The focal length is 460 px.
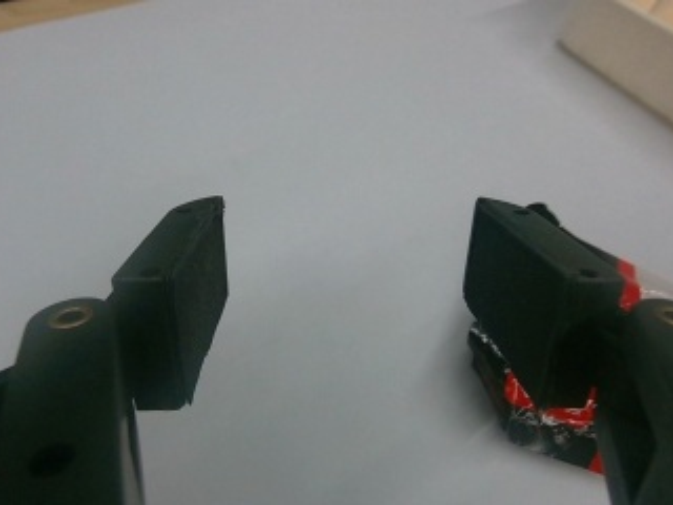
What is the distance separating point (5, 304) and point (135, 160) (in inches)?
3.77

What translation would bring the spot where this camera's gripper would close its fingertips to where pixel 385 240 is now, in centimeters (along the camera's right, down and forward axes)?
(2.4, -0.1, 12.4)

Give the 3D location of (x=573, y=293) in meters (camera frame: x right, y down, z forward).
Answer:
(0.039, 0.007, 0.076)

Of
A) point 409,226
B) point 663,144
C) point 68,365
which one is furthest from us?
point 663,144

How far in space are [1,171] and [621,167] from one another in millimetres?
350

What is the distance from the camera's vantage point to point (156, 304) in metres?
0.075

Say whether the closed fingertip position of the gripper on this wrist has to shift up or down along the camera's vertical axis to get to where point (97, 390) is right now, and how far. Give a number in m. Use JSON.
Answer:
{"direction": "down", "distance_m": 0.023}

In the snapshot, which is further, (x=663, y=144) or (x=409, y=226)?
(x=663, y=144)

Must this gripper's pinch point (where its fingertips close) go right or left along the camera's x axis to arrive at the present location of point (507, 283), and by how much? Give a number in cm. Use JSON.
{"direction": "right", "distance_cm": 3.3}

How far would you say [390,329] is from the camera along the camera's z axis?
0.205 m

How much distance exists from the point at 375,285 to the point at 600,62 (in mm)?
260

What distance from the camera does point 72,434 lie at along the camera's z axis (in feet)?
0.173

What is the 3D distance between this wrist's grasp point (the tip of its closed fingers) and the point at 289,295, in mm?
107

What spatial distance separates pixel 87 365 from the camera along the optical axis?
0.206ft

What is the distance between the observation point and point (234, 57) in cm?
30.2

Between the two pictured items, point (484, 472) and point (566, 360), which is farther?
point (484, 472)

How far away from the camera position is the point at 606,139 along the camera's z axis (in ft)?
0.956

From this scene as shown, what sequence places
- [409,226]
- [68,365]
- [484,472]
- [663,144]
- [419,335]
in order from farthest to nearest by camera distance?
[663,144]
[409,226]
[419,335]
[484,472]
[68,365]

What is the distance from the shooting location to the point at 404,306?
0.697 feet

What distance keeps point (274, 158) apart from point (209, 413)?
0.140 metres

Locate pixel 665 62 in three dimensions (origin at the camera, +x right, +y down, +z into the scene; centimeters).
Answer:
(21.0, -12.2, 29.7)

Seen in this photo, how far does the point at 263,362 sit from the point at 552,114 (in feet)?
0.797

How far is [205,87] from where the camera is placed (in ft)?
0.927

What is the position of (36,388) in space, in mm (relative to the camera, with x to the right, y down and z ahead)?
(-40, 18, 59)

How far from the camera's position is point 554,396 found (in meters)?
0.083
